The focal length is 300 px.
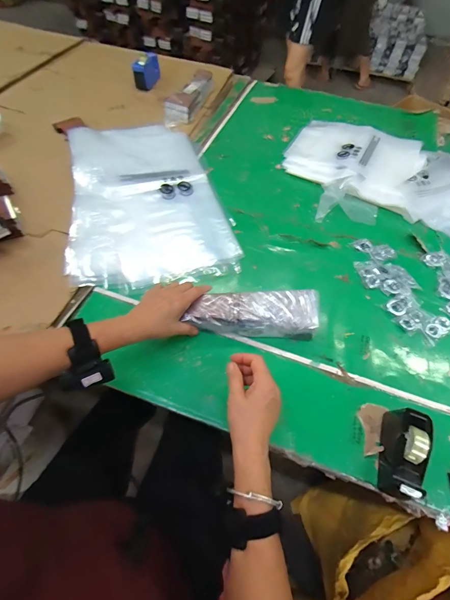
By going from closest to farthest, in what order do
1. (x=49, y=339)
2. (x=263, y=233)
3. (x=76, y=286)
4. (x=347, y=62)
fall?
(x=49, y=339) → (x=76, y=286) → (x=263, y=233) → (x=347, y=62)

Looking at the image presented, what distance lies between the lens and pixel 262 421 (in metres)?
0.389

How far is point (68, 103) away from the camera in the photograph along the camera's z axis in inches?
37.68

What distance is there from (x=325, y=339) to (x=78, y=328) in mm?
414

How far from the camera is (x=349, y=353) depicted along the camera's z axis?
552mm

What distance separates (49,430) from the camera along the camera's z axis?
93.6cm

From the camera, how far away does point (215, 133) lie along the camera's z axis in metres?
0.903

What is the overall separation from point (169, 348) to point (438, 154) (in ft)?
2.942

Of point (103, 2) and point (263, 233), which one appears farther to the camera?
point (103, 2)

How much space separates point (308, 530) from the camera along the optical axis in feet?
2.817

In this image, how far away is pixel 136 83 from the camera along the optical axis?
3.241 ft

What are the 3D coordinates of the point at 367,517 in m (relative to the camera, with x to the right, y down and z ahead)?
(0.295, 0.447, 0.636)

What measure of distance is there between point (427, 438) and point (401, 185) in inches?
23.88

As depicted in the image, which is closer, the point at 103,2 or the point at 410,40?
the point at 103,2

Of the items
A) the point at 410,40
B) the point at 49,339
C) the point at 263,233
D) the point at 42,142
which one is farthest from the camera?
the point at 410,40

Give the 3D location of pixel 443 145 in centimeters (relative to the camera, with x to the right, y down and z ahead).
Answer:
(66.8, -47.4, 88.0)

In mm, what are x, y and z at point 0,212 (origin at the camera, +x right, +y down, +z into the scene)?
(-482, -189, 658)

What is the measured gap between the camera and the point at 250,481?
1.164 ft

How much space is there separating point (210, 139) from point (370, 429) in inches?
33.19

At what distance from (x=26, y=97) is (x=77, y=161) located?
1.266ft

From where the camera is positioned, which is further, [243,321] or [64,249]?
[64,249]

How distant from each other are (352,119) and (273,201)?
47.8 centimetres

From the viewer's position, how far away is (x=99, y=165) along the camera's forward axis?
2.495ft
